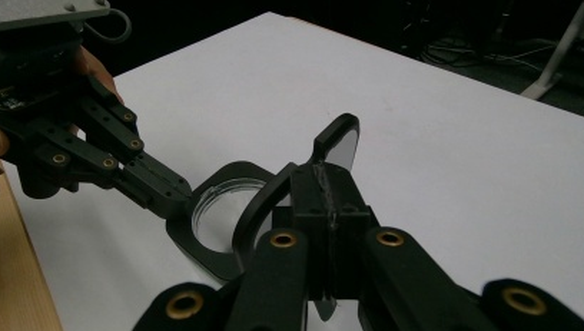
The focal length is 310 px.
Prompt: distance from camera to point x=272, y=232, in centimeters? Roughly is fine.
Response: 7

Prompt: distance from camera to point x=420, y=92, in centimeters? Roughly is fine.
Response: 40

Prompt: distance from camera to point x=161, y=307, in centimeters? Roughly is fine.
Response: 5

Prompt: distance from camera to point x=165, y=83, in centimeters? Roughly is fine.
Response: 46

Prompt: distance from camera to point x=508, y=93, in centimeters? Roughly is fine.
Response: 39

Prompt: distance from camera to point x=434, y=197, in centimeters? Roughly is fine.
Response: 29

